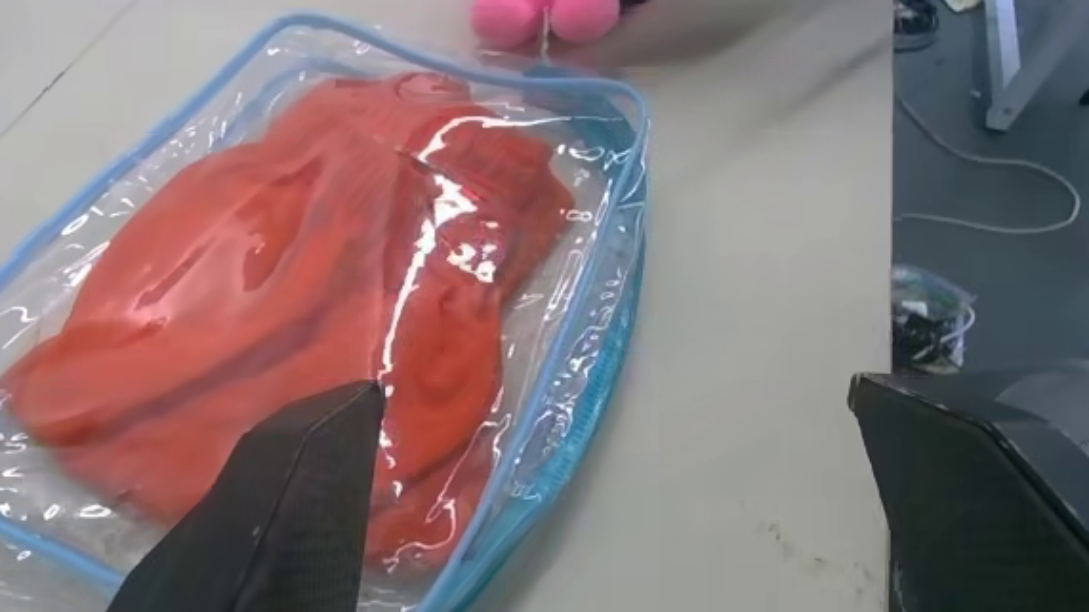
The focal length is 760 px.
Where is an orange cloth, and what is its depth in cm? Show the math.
Location: (359, 243)
Endpoints: (112, 240), (500, 360)
Span in the image = sqrt((500 - 112)^2 + (360 - 240)^2) = 406 px
True span ≈ 14.0 cm
Depth = focal length * true span / span in the image = 760 * 14.0 / 406 = 26.2 cm
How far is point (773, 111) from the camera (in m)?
0.351
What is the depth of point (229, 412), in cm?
22.4
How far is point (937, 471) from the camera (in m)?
0.080
